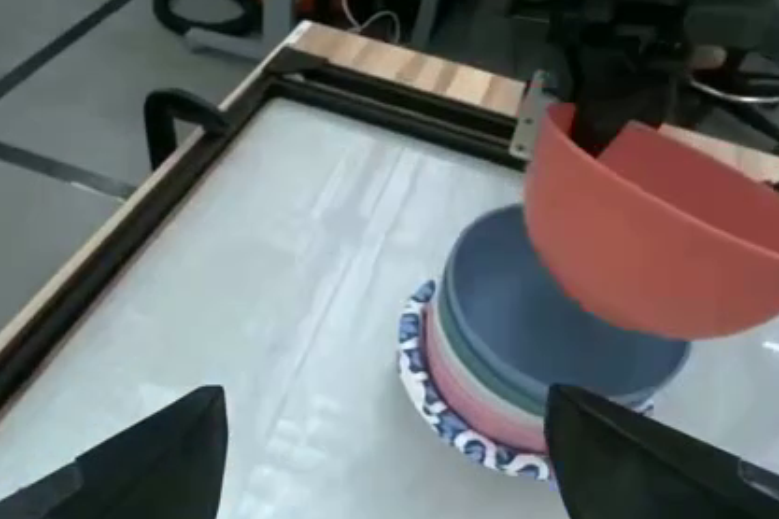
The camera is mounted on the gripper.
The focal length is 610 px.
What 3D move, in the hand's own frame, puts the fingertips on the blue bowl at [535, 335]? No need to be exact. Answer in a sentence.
It's 12 cm right, 10 cm down and 27 cm forward.
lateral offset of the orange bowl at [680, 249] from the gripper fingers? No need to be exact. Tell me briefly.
14 cm right or so.
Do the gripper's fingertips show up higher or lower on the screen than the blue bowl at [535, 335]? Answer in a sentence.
In the picture, the gripper's fingertips appear lower than the blue bowl at [535, 335].
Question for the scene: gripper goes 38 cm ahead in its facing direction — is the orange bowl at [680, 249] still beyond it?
No
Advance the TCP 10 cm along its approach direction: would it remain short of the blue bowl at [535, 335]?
Yes
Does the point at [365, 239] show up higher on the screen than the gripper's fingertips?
Yes.
